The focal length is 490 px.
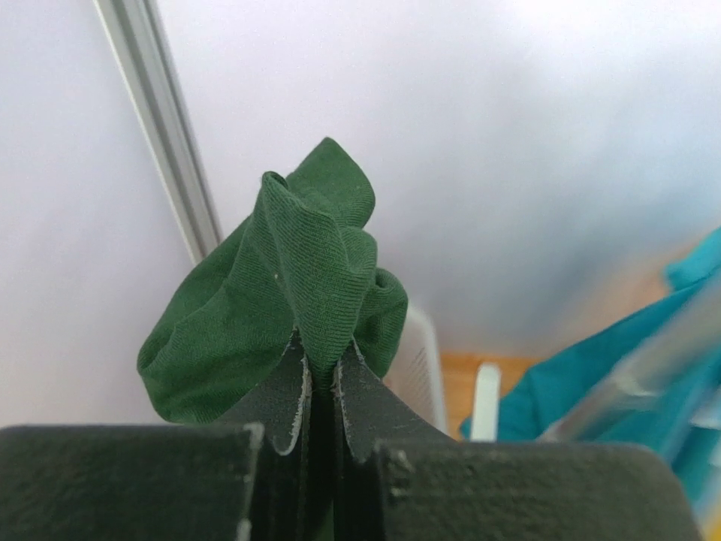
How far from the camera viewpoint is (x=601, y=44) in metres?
0.400

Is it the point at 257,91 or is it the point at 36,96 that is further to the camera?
the point at 257,91

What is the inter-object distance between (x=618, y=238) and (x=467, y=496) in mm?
575

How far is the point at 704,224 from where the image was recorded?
1.669ft

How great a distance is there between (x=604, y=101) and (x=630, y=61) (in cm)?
3.6

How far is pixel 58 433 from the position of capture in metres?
0.032

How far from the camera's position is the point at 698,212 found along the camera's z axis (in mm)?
501

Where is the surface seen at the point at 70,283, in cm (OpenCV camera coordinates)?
(-25.6, 1.2, 41.2)

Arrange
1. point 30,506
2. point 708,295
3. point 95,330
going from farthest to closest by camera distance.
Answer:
point 95,330 > point 708,295 > point 30,506

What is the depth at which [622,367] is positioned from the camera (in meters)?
0.293

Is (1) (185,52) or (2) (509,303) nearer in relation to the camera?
(1) (185,52)

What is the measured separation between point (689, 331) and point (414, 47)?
11.96 inches

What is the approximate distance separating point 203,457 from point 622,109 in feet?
1.627

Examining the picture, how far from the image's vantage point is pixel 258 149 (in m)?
0.515

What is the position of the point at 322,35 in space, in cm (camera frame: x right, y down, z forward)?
(-3.4, -20.5, 42.6)

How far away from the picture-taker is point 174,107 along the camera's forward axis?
19.23 inches

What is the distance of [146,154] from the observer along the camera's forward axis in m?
0.491

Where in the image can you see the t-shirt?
(291, 282)
